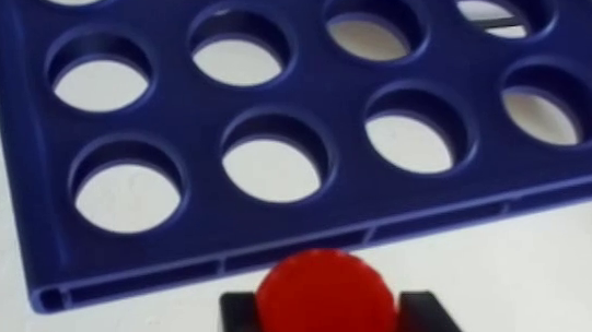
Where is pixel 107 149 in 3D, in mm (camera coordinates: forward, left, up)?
(182, 43, 4)

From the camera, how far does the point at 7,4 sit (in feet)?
0.64

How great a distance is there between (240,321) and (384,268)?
364mm

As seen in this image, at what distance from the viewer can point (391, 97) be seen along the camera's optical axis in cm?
19.9

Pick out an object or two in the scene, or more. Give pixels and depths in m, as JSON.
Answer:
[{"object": "red token", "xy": [325, 317], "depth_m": 0.160}]

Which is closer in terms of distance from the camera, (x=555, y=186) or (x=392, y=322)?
(x=392, y=322)

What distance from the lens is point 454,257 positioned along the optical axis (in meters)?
0.58

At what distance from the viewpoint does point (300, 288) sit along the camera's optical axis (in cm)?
16.1

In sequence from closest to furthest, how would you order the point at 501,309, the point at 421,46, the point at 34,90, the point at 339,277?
the point at 339,277, the point at 34,90, the point at 421,46, the point at 501,309

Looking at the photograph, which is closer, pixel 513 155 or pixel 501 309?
pixel 513 155

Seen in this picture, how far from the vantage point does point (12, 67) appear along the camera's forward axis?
0.607 ft

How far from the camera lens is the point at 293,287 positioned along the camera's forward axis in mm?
160

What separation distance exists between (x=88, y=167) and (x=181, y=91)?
2.8cm

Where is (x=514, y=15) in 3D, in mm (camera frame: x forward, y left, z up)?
(222, -56, 38)

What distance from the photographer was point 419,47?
20.4cm

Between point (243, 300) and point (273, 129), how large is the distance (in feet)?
0.18

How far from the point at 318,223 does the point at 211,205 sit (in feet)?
0.08

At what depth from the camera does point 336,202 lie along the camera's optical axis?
18.1 cm
